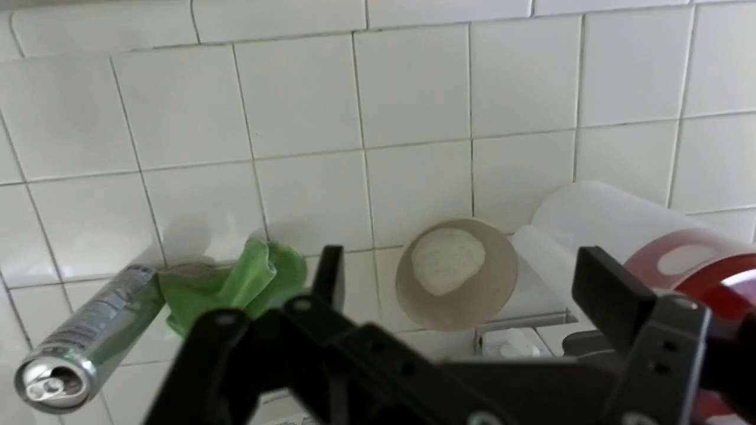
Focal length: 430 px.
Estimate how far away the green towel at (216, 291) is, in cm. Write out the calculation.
True span ~ 14.4 cm
Edges: (170, 308), (304, 260)
Span in the image = sqrt((304 - 170)**2 + (308 - 260)**2) = 142 px
Depth = focal length * true span / span in the image = 430 * 14.4 / 142 = 43.6 cm
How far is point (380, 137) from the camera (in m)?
0.437
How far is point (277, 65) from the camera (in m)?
0.408
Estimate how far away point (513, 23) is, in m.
0.413
